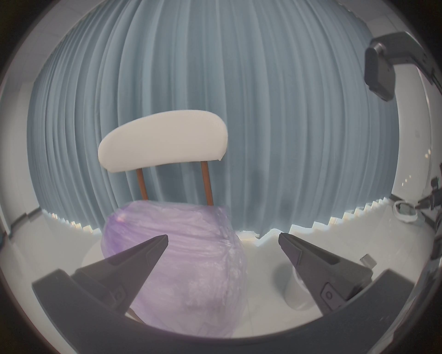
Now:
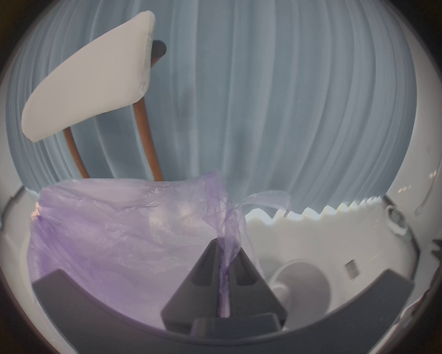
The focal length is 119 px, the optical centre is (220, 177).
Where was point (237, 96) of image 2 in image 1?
[250, 150]
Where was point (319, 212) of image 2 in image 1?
[326, 223]
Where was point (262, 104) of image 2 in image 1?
[266, 153]
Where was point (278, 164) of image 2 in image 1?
[283, 189]
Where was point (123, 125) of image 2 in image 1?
[175, 171]
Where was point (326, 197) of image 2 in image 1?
[328, 209]
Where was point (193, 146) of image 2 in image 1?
[227, 183]
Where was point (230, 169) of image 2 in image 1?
[250, 198]
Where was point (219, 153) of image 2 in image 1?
[242, 187]
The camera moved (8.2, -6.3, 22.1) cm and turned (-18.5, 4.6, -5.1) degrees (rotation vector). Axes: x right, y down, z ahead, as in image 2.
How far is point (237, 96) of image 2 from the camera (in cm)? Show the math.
In image 1: (250, 150)
Lens distortion: too large to triangulate
Estimated depth ≈ 35.9 cm
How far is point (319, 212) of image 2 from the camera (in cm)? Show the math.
In image 1: (326, 223)
Lens distortion: too large to triangulate
Estimated depth ≈ 68.2 cm
